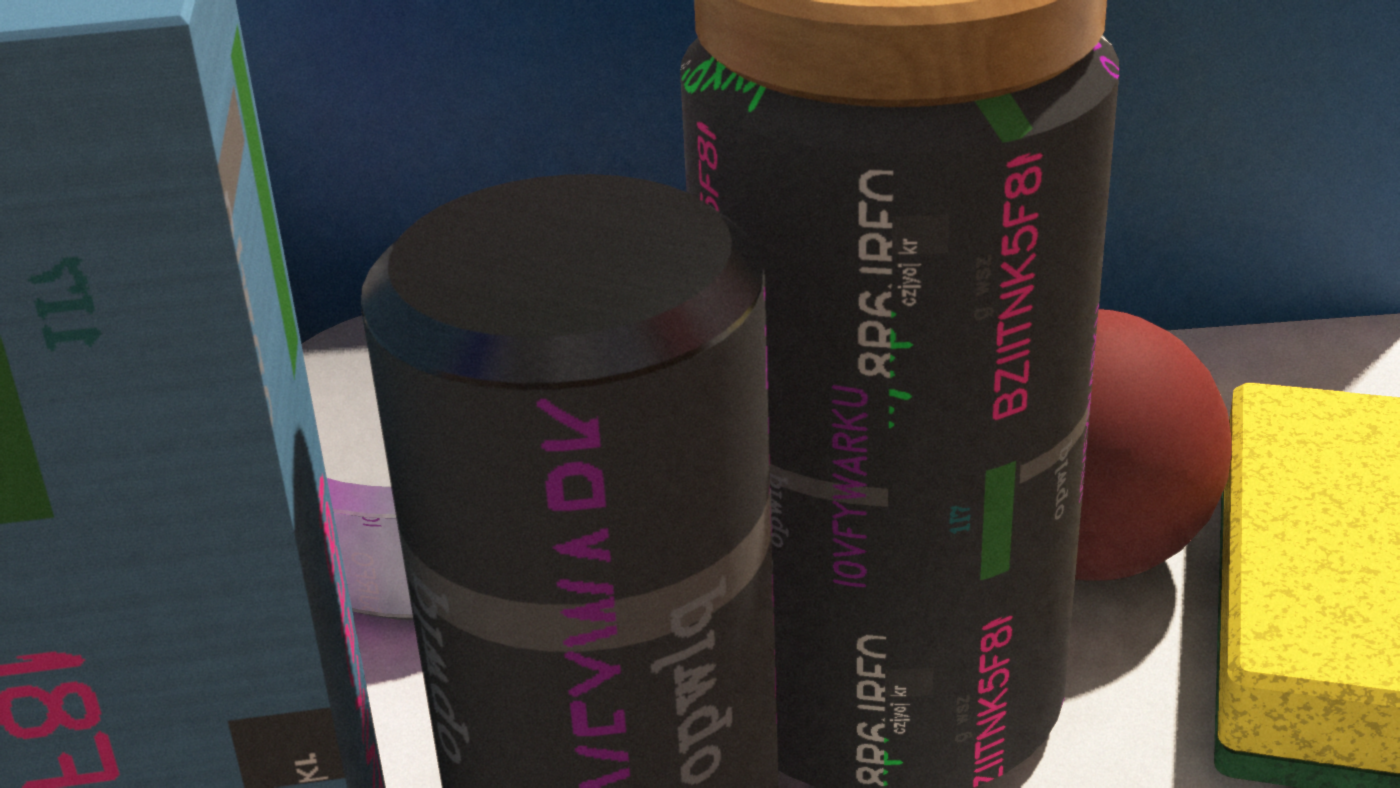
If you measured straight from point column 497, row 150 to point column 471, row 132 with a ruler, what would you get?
Around 0.008 m.
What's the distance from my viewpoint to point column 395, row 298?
Around 0.226 m.
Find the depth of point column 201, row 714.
Around 0.237 m.
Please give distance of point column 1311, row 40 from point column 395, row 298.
Around 0.282 m.
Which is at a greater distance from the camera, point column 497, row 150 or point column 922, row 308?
Point column 497, row 150.
